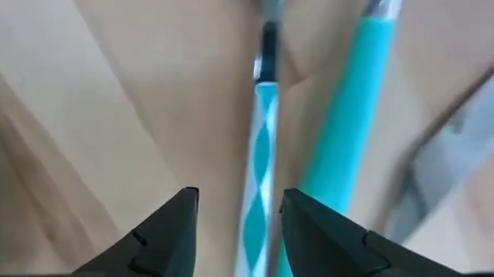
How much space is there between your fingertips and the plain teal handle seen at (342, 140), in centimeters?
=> 4.1 centimeters
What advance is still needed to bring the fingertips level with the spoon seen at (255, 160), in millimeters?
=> 19 millimeters
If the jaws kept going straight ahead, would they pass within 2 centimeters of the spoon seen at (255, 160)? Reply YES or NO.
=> YES
